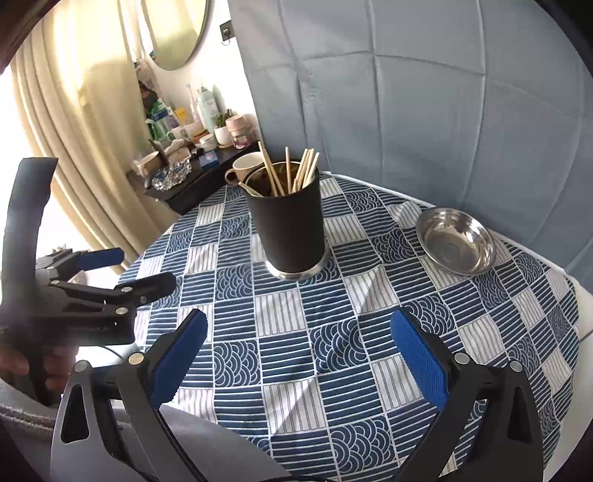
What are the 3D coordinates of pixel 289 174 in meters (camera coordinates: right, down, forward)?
(-0.011, -0.110, 0.336)

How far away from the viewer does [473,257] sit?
33.0 cm

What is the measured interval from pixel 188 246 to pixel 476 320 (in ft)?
1.914

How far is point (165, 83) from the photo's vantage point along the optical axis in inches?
28.66

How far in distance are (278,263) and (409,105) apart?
377 millimetres

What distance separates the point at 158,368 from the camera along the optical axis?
64 millimetres

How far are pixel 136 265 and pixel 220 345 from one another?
336mm

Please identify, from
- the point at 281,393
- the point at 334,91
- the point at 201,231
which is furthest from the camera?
the point at 201,231

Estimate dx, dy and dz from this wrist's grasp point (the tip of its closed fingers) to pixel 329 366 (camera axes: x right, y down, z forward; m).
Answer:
(0.043, 0.125, 0.144)

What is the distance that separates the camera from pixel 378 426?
0.664ft

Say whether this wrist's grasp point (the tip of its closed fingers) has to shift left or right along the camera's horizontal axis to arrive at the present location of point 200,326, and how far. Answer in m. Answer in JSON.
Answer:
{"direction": "left", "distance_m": 0.050}

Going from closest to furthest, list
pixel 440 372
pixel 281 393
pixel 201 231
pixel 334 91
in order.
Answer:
1. pixel 440 372
2. pixel 281 393
3. pixel 334 91
4. pixel 201 231

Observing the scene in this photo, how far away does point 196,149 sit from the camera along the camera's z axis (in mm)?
701

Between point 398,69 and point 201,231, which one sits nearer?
point 398,69

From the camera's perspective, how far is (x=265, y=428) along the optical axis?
222mm

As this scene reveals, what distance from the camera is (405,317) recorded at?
0.100 metres

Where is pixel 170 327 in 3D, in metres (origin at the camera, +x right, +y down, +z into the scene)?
(-0.223, 0.145, 0.343)

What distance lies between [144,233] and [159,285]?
1099mm

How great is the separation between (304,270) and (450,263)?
0.880 feet

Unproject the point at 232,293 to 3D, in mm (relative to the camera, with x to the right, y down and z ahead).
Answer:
(-110, 81, 378)

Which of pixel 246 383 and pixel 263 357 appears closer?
pixel 246 383

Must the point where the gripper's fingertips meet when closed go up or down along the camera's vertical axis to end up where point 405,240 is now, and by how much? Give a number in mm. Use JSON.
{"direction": "up", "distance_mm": 48}

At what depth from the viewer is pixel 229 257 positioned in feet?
1.438

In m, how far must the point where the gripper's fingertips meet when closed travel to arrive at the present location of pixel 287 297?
0.235

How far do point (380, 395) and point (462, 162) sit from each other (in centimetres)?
41.6

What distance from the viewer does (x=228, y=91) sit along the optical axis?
0.590m

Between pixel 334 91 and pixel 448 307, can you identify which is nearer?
pixel 448 307
